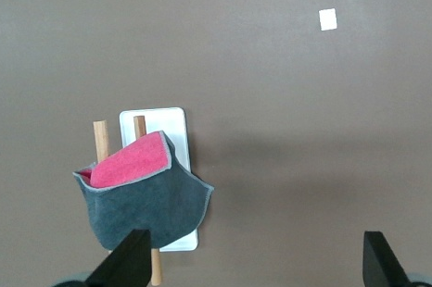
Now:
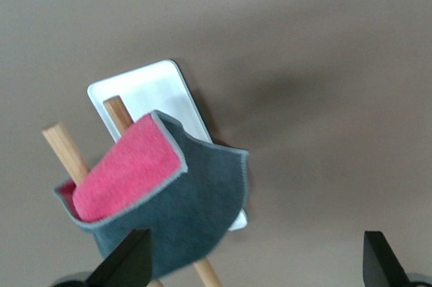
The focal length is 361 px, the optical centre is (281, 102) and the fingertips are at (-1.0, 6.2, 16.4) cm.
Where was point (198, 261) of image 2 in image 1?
[154, 250]
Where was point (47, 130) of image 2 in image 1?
[96, 121]
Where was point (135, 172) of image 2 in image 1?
[137, 162]
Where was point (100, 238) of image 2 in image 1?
[97, 204]
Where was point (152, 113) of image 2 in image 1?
[160, 131]
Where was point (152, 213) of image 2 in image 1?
[137, 198]
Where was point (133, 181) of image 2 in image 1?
[134, 168]
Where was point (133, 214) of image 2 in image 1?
[125, 194]
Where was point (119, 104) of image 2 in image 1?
[142, 121]
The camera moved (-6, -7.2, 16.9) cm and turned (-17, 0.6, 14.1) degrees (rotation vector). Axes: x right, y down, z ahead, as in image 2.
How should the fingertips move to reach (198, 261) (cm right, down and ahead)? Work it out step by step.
Same point in image 1: (154, 250)
Lens distortion: small
Without the rotation = (154, 250) rotated by (17, -0.6, -14.1) degrees = (185, 161)
Disparity in y = 161 - 261 = -100 px
Pixels from centre = 161 - 102 = 59 px
Depth = (focal length * move down - pixels from centre * move ahead) / disparity = (361 * (-7.2) - 59 * 16.9) / (-100) = (-2599.2 - 997.1) / (-100) = -3596.3 / (-100) = 36.0 cm
Right of the camera: about -8.4 cm
Down from the camera: about 16.1 cm
Offset = (right, down, depth) - fingertips = (-8.4, 16.1, 36.0) - (-1.0, 6.2, 16.4) = (-7.4, 9.9, 19.6) cm
Is that point where the fingertips would close? no
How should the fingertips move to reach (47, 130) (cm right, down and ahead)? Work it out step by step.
Same point in image 1: (96, 121)
Lens distortion: small
Without the rotation = (96, 121) rotated by (17, -0.6, -14.1) degrees = (86, 60)
Disparity in y = 60 - 130 = -70 px
Pixels from centre = 60 - 102 = -42 px
Depth = (focal length * move down - pixels from centre * move ahead) / disparity = (361 * (-7.2) - (-42) * 16.9) / (-70) = (-2599.2 - (-709.8)) / (-70) = -1889.4 / (-70) = 27.0 cm
Right of the camera: about -17.7 cm
Down from the camera: about 2.1 cm
Offset = (right, down, depth) - fingertips = (-17.7, 2.1, 27.0) - (-1.0, 6.2, 16.4) = (-16.7, -4.1, 10.6) cm
Is that point where the fingertips would close? no
